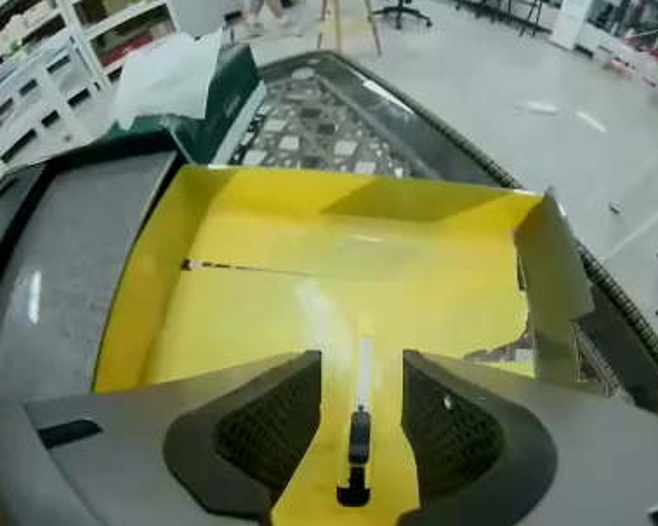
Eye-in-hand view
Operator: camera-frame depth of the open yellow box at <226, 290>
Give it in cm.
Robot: 18.1 cm
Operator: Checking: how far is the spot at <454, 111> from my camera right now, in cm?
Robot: 119.8 cm
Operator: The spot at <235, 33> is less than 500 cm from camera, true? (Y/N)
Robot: Y
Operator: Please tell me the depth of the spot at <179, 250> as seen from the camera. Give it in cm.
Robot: 18.4 cm
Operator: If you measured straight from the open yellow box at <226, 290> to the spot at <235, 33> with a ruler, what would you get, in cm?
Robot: 335.4 cm
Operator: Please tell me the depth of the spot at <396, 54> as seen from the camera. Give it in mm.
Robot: 1578 mm
